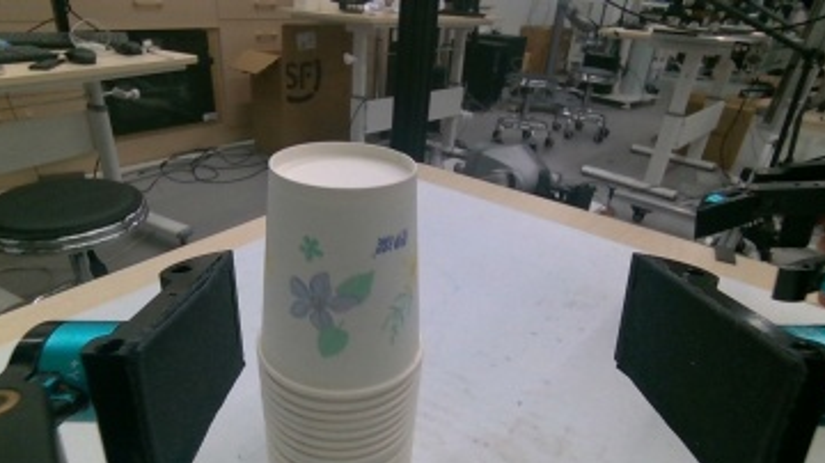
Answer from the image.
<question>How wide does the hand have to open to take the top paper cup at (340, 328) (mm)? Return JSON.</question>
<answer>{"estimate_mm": 54}</answer>
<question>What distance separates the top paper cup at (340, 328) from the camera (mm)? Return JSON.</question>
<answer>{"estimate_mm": 178}</answer>
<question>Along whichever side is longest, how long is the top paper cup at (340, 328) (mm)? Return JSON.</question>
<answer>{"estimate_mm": 94}</answer>
